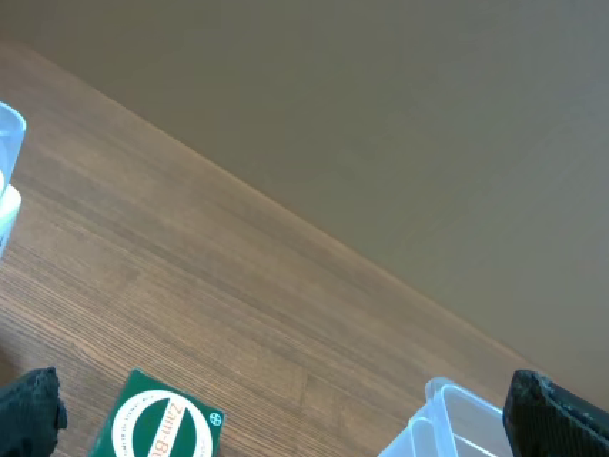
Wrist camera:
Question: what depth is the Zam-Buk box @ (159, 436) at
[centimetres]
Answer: Close to 23.6 centimetres.

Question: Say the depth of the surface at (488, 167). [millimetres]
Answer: 582 millimetres or so.

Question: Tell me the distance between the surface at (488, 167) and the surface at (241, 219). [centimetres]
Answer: roughly 31.1 centimetres

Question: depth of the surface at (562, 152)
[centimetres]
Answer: 56.5 centimetres.

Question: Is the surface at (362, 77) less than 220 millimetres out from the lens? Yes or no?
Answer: no

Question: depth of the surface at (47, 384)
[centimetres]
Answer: Around 8.9 centimetres.

